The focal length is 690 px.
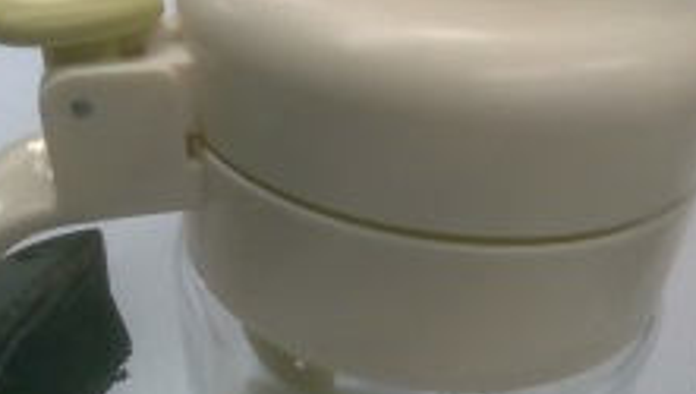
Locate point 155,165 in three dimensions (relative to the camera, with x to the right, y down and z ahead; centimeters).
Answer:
(-2.5, -0.4, 8.9)

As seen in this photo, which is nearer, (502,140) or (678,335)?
(502,140)

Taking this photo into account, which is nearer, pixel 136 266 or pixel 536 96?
pixel 536 96

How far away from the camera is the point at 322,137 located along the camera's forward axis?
3.06 inches

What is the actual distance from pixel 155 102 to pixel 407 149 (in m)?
0.032

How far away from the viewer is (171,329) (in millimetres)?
192

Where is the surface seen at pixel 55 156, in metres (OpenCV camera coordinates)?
(-0.037, -0.005, 0.085)

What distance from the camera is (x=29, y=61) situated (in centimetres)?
32.7

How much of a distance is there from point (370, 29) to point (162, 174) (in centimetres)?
3.4

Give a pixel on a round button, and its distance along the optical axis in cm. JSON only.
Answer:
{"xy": [67, 11], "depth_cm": 7.7}

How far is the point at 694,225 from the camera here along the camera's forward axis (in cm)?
25.4

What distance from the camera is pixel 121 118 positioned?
84 millimetres

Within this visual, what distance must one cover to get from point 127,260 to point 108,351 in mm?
132

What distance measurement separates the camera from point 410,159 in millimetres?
77

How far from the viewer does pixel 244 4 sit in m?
0.079

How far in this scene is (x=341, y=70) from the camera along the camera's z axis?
0.074m

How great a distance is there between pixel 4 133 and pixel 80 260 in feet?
0.712
